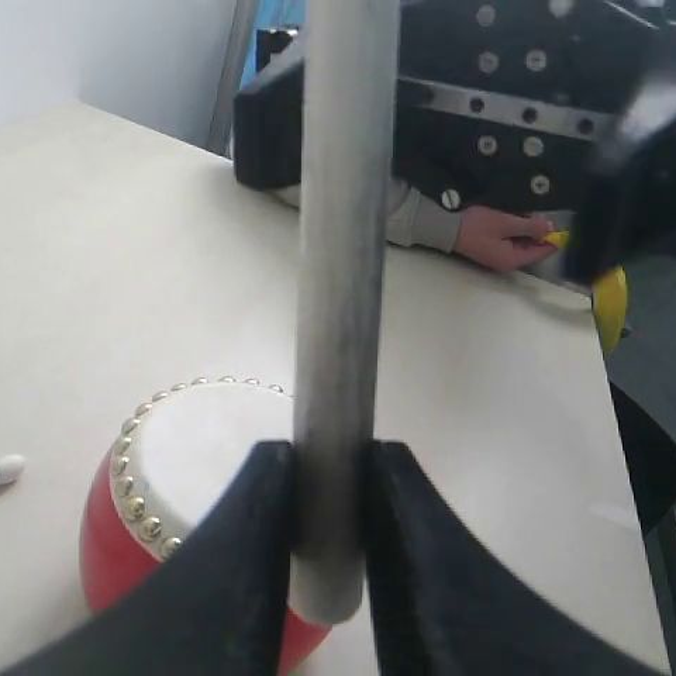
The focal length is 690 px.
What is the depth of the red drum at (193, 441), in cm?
32.5
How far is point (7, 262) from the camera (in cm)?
56.8
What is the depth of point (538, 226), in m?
0.79
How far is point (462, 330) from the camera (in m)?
0.70
